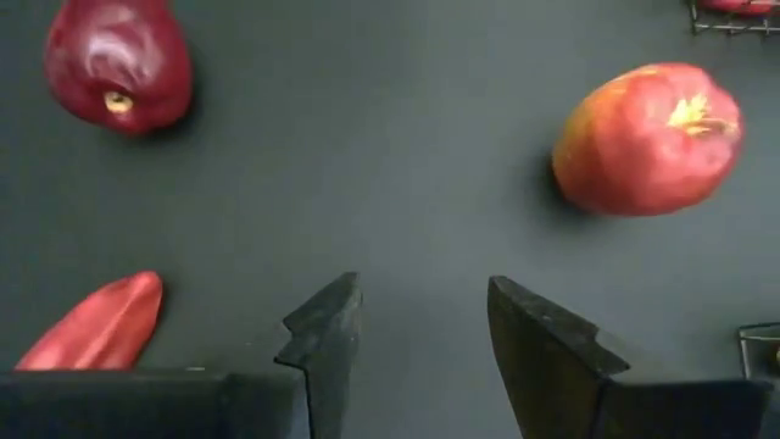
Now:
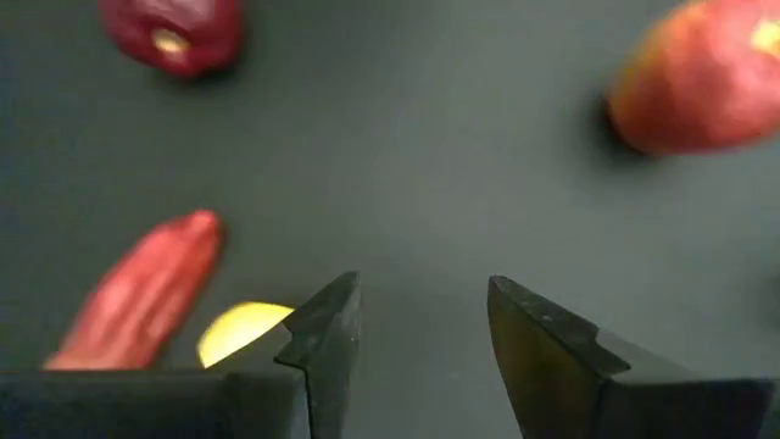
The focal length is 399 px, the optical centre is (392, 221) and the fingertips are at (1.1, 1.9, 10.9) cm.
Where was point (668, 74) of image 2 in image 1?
[597, 143]
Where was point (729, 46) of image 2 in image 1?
[647, 122]
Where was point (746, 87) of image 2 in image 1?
[664, 159]
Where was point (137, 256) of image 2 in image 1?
[71, 321]
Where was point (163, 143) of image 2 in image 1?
[110, 199]
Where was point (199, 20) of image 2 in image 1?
[147, 81]
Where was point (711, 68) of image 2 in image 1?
[632, 141]
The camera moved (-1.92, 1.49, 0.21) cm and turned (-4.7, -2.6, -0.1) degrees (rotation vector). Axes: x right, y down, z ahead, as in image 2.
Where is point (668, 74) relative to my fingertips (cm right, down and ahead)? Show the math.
Same point in image 1: (597, 143)
Lens distortion: small
Corrected for the turn = (597, 143) rotated by (4.7, 2.6, 0.1) degrees = (625, 106)
Parallax in x = 625 − 668 = -43 px
Pixels from centre = 625 − 392 = 233 px
Depth = (focal length × move right − pixels from centre × move ahead) ÷ parallax = (399 × (-1.92) − 233 × 0.21) ÷ (-43) = (-766.08 − 48.93) ÷ (-43) = -815.01 ÷ (-43) = 19.0 cm
Right of the camera ≈ 13.3 cm
Down from the camera ≈ -7.1 cm
From the fingertips = (right, down, depth) − fingertips = (13.3, -7.1, 19.0) − (1.1, 1.9, 10.9) = (12.2, -9.0, 8.1) cm
Is that point where the fingertips would close? no
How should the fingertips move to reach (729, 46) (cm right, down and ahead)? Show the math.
Same point in image 1: (647, 122)
Lens distortion: small
Corrected for the turn = (647, 122) rotated by (4.7, 2.6, 0.1) degrees = (680, 83)
Parallax in x = 680 − 729 = -49 px
Pixels from centre = 680 − 392 = 288 px
Depth = (focal length × move right − pixels from centre × move ahead) ÷ parallax = (399 × (-1.92) − 288 × 0.21) ÷ (-49) = (-766.08 − 60.48) ÷ (-49) = -826.56 ÷ (-49) = 16.9 cm
Right of the camera ≈ 14.4 cm
Down from the camera ≈ -7.5 cm
From the fingertips = (right, down, depth) − fingertips = (14.4, -7.5, 16.9) − (1.1, 1.9, 10.9) = (13.3, -9.4, 6.0) cm
Is that point where the fingertips would close? no
